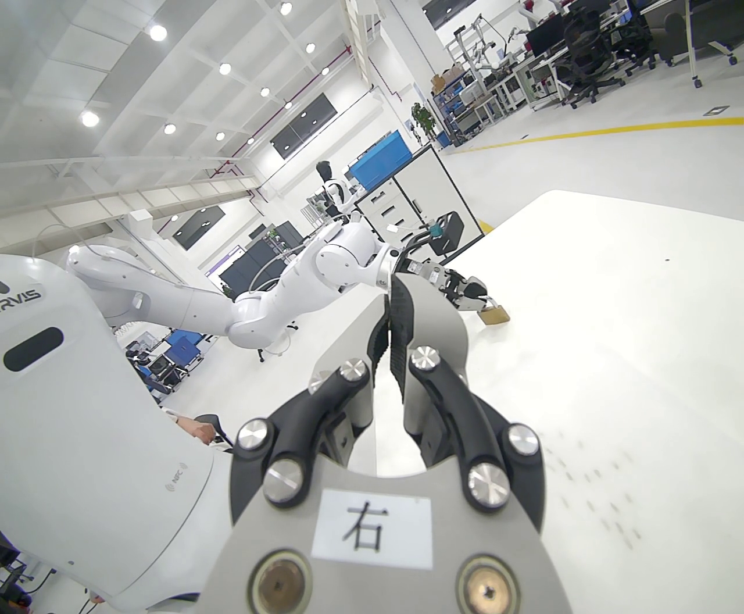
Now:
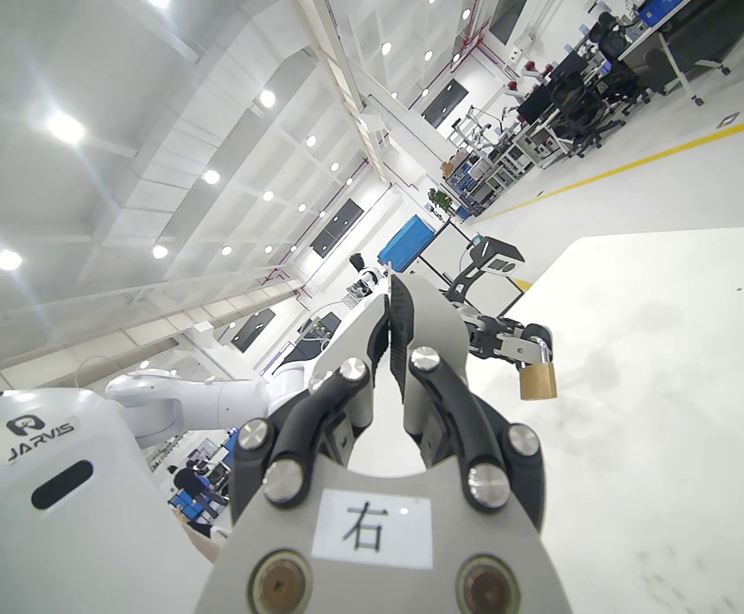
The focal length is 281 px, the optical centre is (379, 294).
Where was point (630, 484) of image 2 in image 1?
[541, 387]
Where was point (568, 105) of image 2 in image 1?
[577, 46]
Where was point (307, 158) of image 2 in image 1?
[278, 30]
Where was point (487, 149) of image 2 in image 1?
[484, 72]
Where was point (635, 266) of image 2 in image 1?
[591, 224]
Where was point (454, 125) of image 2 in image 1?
[457, 33]
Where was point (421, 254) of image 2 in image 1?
[394, 176]
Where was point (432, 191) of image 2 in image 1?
[417, 106]
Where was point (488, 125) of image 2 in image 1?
[492, 44]
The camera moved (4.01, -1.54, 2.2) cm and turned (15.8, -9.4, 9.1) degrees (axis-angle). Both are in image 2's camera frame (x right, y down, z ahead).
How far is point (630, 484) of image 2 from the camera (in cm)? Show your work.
Match in image 1: (541, 387)
Lens distortion: too large to triangulate
Estimated depth: about 24.6 cm
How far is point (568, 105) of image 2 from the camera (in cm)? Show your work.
Match in image 1: (577, 46)
Lens distortion: too large to triangulate
Estimated depth: about 346.6 cm
